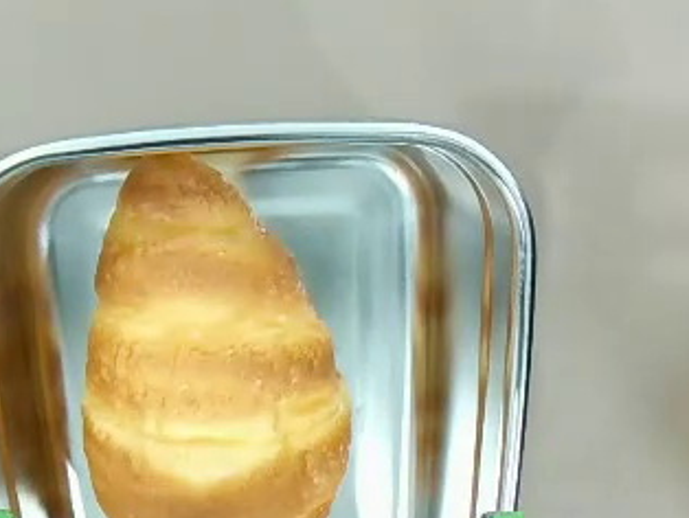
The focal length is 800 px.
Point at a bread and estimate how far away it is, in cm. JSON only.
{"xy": [216, 407], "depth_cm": 17.8}
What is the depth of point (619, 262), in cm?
22.4
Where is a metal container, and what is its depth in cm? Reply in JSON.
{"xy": [402, 220], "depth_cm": 21.1}
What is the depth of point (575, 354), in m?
0.232
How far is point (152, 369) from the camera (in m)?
0.178
